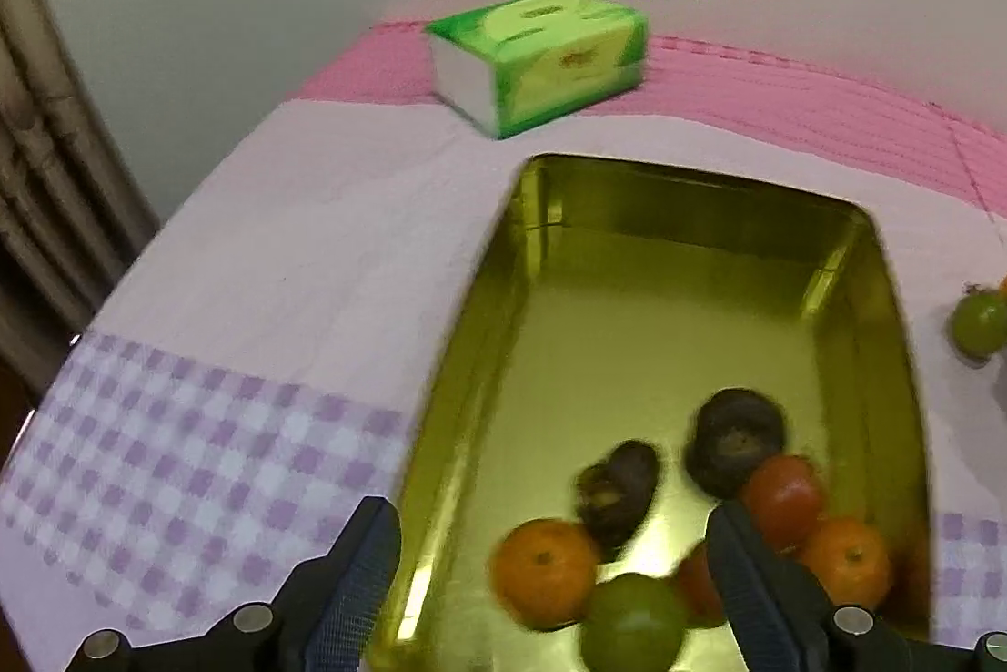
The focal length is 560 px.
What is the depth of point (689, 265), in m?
0.276
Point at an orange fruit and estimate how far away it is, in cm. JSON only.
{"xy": [545, 565], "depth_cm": 16.8}
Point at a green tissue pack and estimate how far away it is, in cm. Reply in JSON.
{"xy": [519, 64], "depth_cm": 30.9}
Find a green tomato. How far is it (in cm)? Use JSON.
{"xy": [636, 618], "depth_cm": 15.1}
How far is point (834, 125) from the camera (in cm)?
35.9
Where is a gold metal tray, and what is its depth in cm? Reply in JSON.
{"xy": [630, 290], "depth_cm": 26.7}
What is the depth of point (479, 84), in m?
0.326
